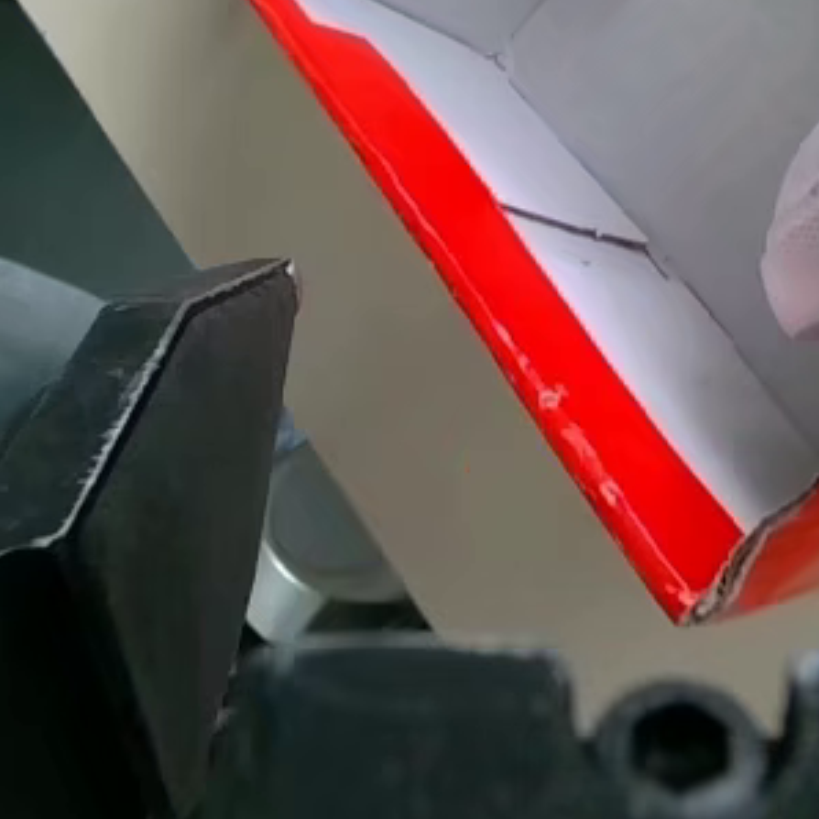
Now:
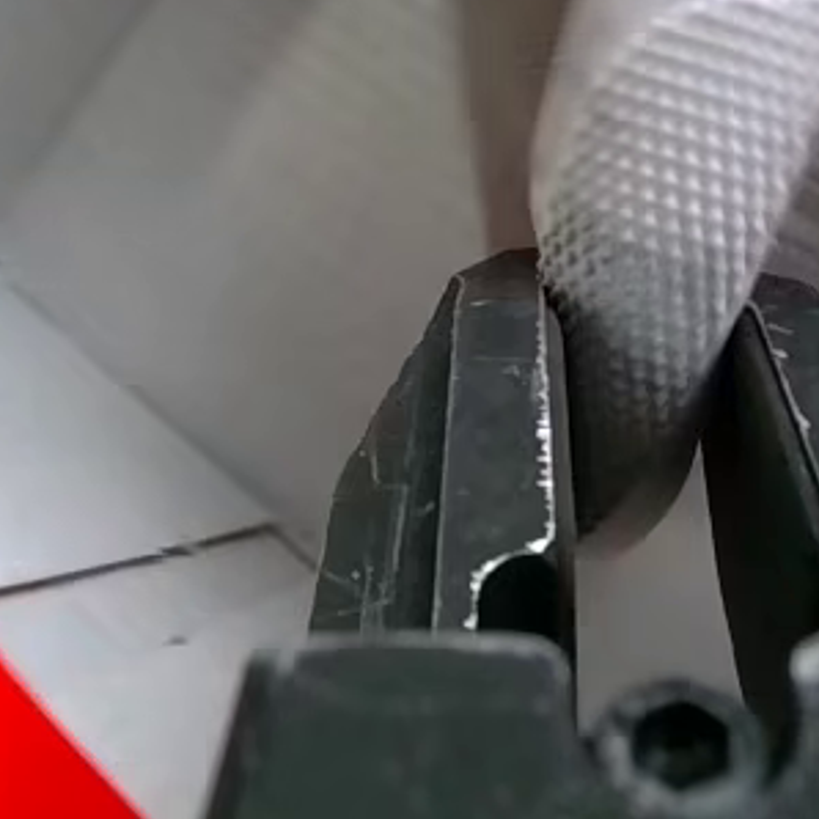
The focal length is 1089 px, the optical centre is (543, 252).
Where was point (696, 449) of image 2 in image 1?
on the gripper
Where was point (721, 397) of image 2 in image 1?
on the gripper
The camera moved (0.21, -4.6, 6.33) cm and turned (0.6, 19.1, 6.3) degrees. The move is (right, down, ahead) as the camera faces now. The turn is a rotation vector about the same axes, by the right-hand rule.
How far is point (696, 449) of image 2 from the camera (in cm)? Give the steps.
Match in image 1: it moves with the camera, so can't triangulate
Depth ≈ 8.2 cm
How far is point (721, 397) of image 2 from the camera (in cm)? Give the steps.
Match in image 1: it moves with the camera, so can't triangulate
Depth ≈ 7.9 cm
